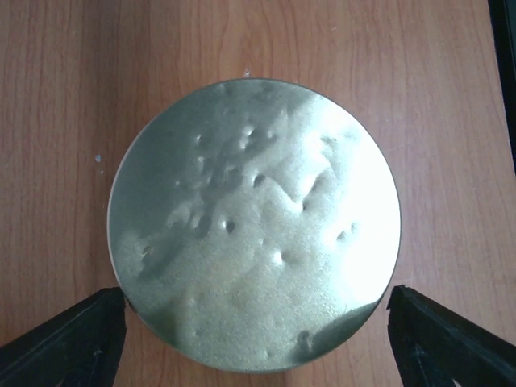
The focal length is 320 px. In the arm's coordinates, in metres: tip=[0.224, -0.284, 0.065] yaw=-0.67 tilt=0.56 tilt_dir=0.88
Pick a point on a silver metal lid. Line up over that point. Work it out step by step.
Silver metal lid: pixel (253, 217)
Spot straight below the gripper: (257, 308)
Gap right in the picture ≈ 0.000 m
Gap up in the picture ≈ 0.026 m
Picture right, in the arm's axes = (cos(yaw), sin(yaw)) = (cos(-0.67), sin(-0.67)) = (0.784, -0.621)
Picture up, in the arm's axes = (-sin(yaw), cos(yaw)) = (0.621, 0.784)
Move = gap right × picture right + gap up × picture up = 0.000 × (0.784, -0.621) + 0.026 × (0.621, 0.784) = (0.016, 0.020) m
Goal = tip + move = (0.224, -0.284) + (0.016, 0.020) = (0.240, -0.264) m
Length of the move = √(0.016² + 0.020²) = 0.026 m
Lined up already (within 0.02 m)? 0.026 ≥ 0.02, so no
